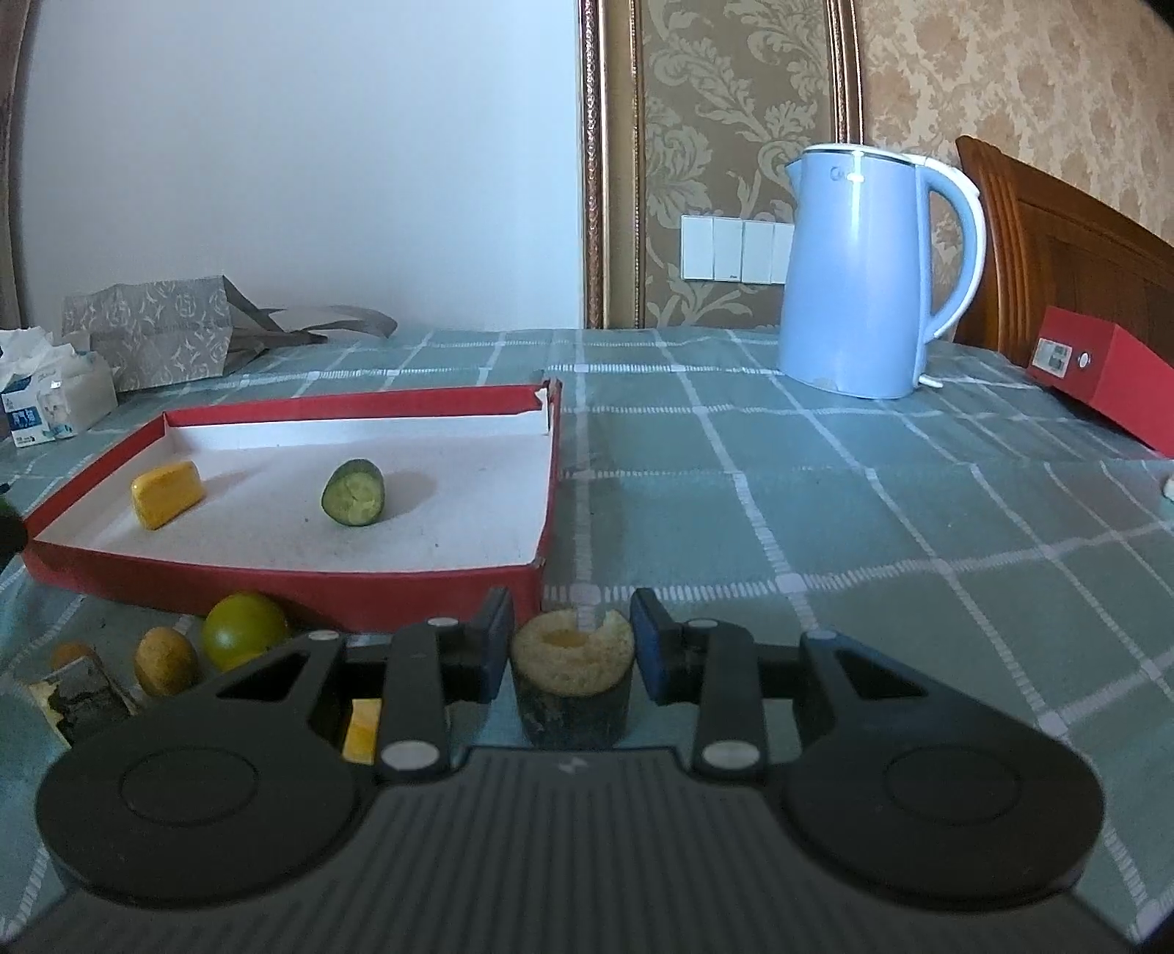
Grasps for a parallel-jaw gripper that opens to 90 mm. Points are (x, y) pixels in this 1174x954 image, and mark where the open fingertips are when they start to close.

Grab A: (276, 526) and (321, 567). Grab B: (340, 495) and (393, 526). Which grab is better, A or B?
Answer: B

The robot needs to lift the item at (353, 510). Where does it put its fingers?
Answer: [[305, 525], [408, 501]]

